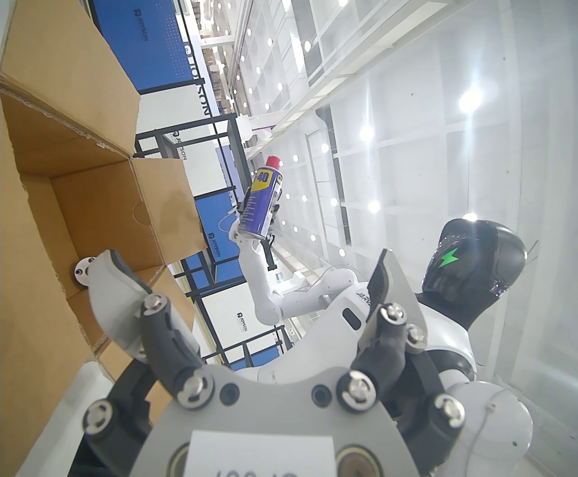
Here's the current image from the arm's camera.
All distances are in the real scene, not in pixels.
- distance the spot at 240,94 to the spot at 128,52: 5.2 metres
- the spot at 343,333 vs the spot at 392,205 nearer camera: the spot at 343,333
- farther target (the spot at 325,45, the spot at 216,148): the spot at 325,45
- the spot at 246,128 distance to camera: 6.1 metres
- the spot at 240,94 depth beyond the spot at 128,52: 4.5 metres
